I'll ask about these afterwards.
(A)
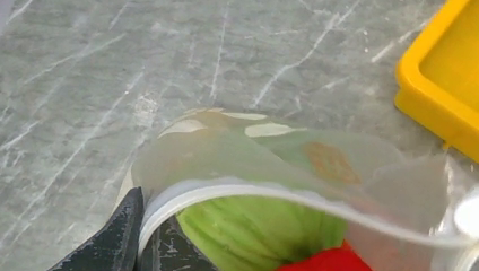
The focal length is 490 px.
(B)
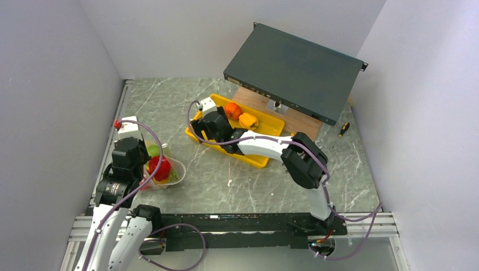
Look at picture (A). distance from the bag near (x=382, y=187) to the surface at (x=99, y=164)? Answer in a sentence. They're about 21 cm apart.
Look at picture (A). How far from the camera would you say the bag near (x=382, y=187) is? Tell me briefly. Roughly 37 cm from the viewpoint.
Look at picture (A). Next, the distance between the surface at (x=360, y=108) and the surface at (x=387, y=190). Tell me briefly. Approximately 7 cm.
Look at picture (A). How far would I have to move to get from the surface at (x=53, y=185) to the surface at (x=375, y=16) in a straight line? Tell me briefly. Straight line: 29 cm.
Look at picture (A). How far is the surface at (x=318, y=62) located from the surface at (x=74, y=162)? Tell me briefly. Somewhere around 21 cm.
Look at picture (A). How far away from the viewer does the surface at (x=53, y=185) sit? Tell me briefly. Roughly 36 cm from the viewpoint.
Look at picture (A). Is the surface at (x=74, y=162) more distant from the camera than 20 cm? yes
